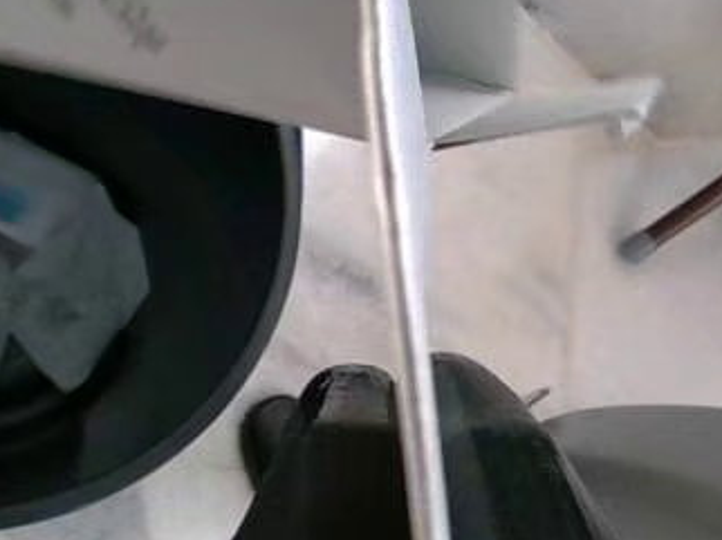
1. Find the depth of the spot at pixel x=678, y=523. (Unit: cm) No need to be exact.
Maybe 29 cm.
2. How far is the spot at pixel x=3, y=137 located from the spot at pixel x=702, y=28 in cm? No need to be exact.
Best guess: 69 cm.
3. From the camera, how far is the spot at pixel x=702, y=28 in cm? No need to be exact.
The depth is 94 cm.
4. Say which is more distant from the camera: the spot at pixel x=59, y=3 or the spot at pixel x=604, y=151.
That's the spot at pixel x=604, y=151.
